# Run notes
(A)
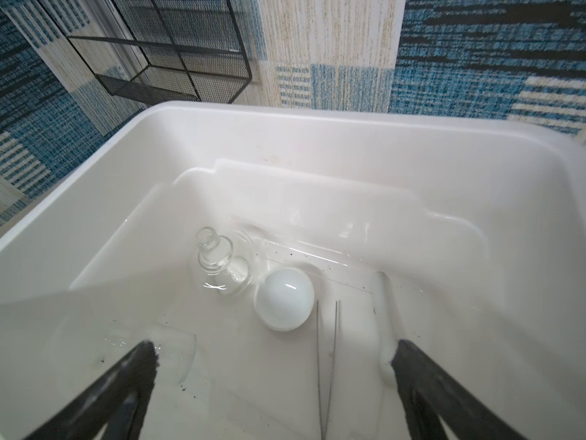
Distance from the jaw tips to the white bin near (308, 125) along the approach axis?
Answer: Still 0.167 metres.
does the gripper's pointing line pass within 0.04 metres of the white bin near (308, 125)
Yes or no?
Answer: no
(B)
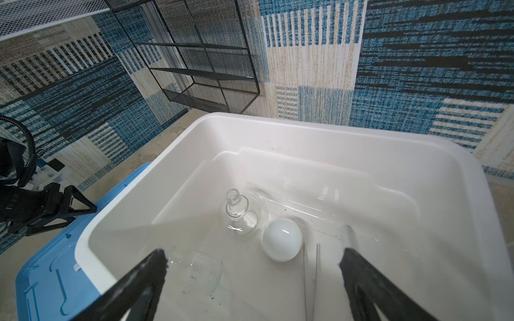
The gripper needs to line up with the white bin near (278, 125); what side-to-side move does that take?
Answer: Approximately 0.038 metres to the right.
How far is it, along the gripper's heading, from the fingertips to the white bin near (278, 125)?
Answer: 0.200 metres or so.
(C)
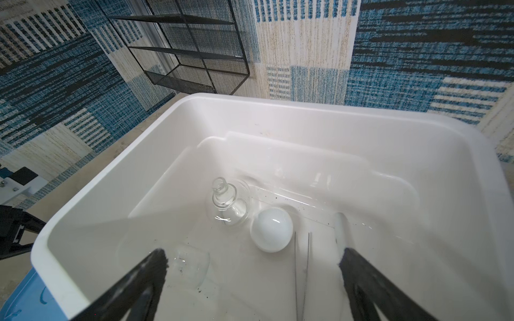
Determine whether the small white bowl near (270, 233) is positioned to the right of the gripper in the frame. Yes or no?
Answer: yes
